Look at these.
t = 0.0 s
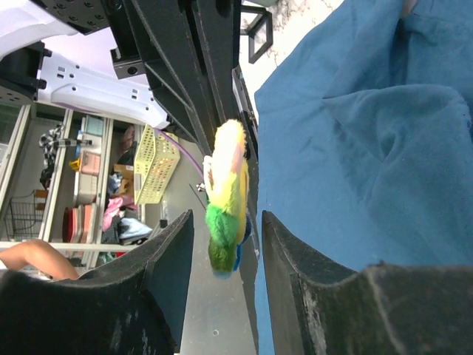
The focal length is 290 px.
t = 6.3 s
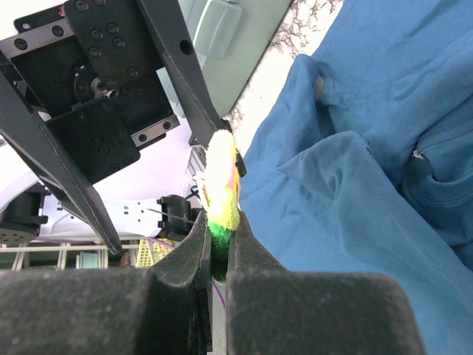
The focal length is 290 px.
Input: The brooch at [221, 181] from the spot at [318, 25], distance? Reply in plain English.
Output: Best guess: 39.1cm.
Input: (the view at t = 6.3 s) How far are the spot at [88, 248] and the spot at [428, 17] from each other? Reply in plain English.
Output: Close to 309.0cm.
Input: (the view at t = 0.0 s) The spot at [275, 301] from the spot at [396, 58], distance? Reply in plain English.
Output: Around 28.0cm.
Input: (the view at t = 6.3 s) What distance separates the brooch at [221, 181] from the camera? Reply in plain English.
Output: That's 10.6cm.
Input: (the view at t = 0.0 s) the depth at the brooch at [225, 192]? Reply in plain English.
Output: The depth is 10.4cm.
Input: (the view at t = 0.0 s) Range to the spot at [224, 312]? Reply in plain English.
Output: Depth: 53.8cm.
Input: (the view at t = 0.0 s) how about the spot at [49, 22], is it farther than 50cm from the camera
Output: no
